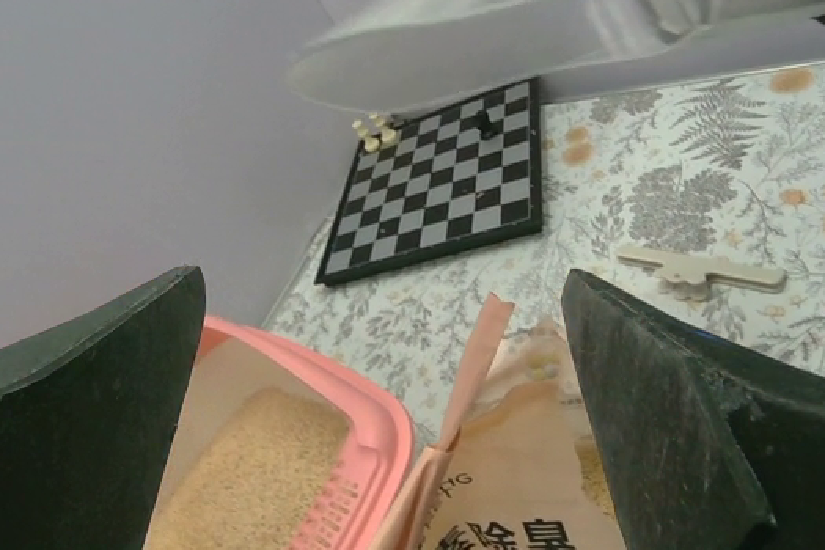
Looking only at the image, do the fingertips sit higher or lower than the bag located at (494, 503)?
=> higher
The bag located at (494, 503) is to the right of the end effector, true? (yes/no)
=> yes
